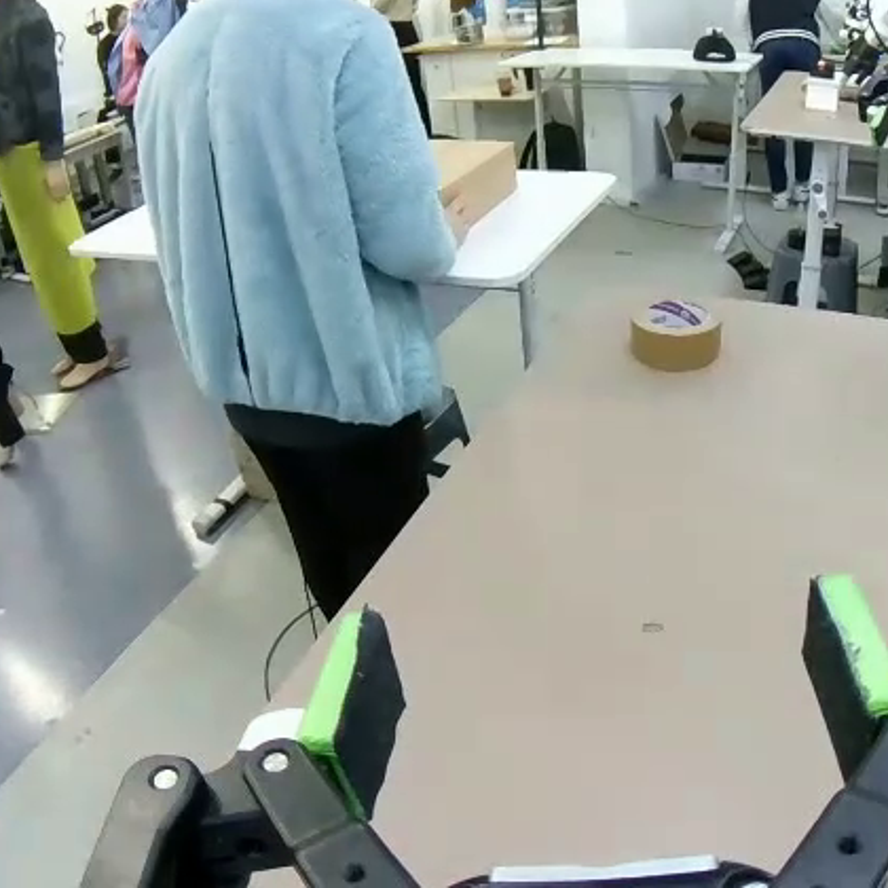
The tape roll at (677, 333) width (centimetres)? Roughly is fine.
roughly 11 centimetres
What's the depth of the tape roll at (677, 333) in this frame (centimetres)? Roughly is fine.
roughly 85 centimetres
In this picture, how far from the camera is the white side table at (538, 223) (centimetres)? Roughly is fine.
roughly 137 centimetres
